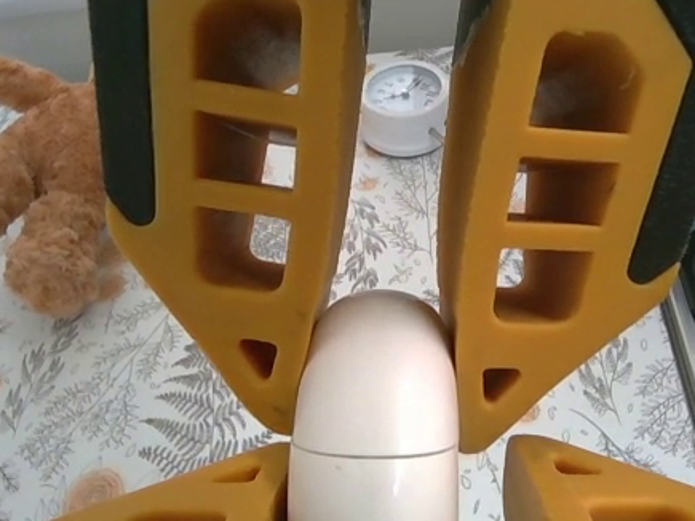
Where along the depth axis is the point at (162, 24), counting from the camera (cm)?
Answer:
approx. 6.4 centimetres
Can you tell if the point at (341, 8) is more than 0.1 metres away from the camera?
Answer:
no
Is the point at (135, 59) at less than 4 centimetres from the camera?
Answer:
no
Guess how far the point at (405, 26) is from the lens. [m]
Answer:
approx. 0.760 metres
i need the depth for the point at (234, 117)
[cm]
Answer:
approx. 6.8 centimetres
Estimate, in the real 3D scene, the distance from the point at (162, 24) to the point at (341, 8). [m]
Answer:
approx. 0.018 metres
